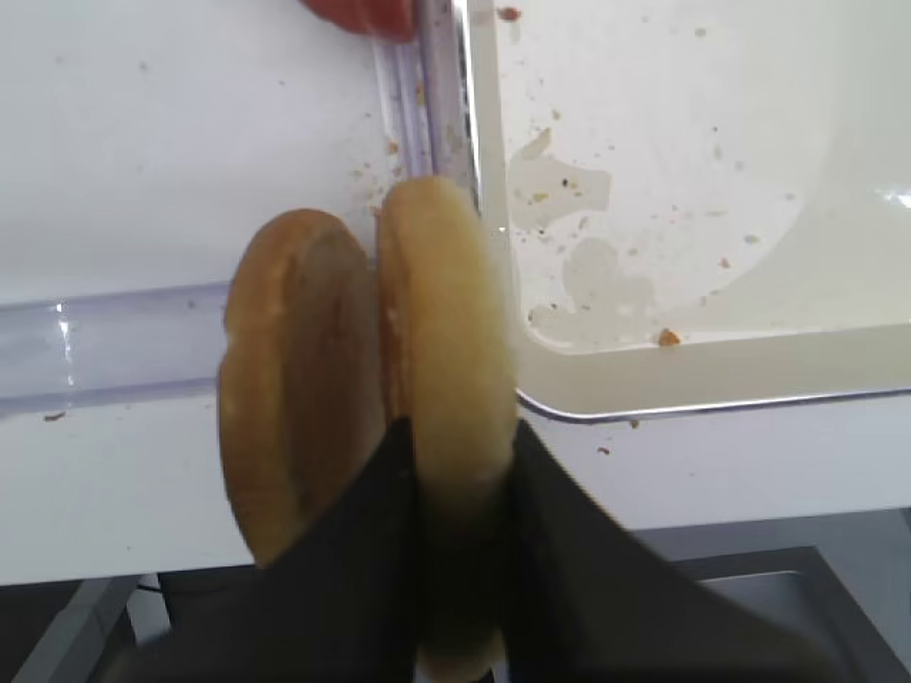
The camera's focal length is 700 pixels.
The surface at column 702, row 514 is 0.0 centimeters above the counter.
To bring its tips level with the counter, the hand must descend 9.5 centimeters.
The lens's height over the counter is 19.7 centimeters.
